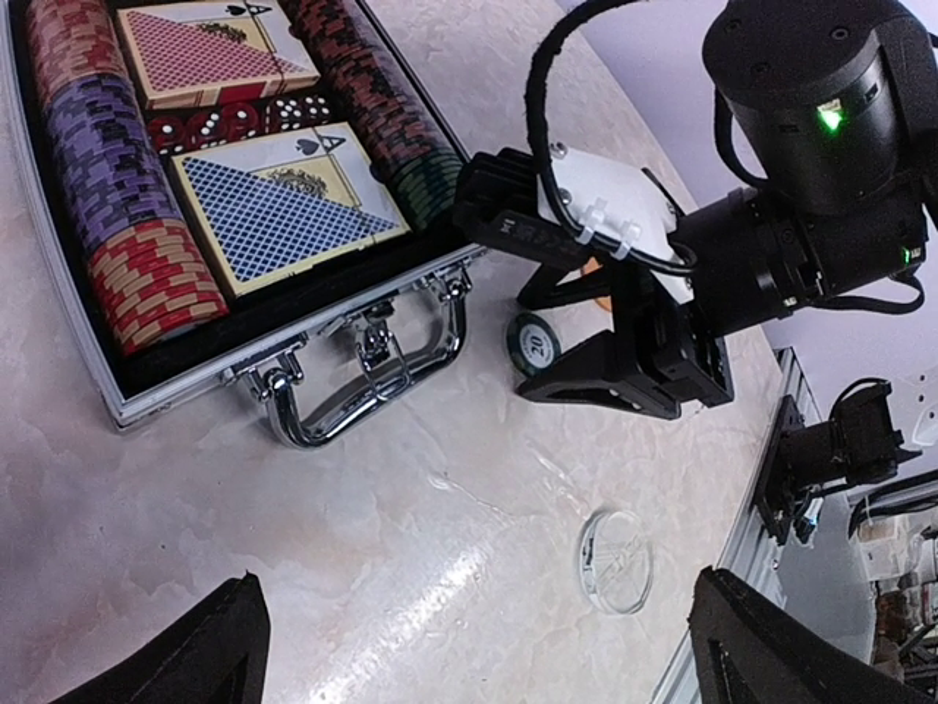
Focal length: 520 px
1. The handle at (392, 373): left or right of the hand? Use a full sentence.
The handle at (392, 373) is positioned to the gripper's left.
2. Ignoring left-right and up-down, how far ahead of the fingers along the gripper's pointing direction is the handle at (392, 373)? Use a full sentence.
The along-axis distance from the fingertips to the handle at (392, 373) works out to 12.5 centimeters.
